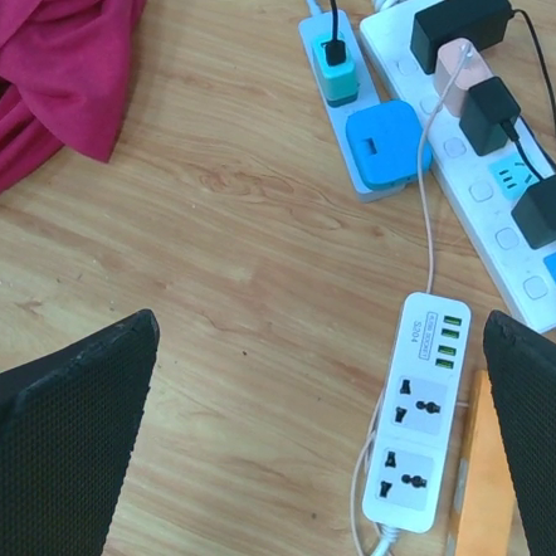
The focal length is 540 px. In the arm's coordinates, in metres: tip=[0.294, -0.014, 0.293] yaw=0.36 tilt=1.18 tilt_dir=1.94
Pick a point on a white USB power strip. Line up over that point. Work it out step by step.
White USB power strip: pixel (399, 505)
Where the gripper would land: (346, 388)
Offset right in the picture ≈ 0.036 m
Offset up in the picture ≈ -0.078 m
Picture right, in the arm's axes = (cos(yaw), sin(yaw)) = (cos(0.36), sin(0.36)) = (0.936, 0.352)
Picture up, in the arm's axes = (-sin(yaw), cos(yaw)) = (-0.352, 0.936)
Move = offset right × picture right + offset up × picture up = 0.036 × (0.936, 0.352) + (-0.078) × (-0.352, 0.936) = (0.061, -0.060) m
Goal = tip + move = (0.294, -0.014) + (0.061, -0.060) = (0.355, -0.074) m
Distance to move = √(0.061² + (-0.060)²) = 0.086 m
Lined up to begin with (within 0.02 m)? 0.086 ≥ 0.02, so no
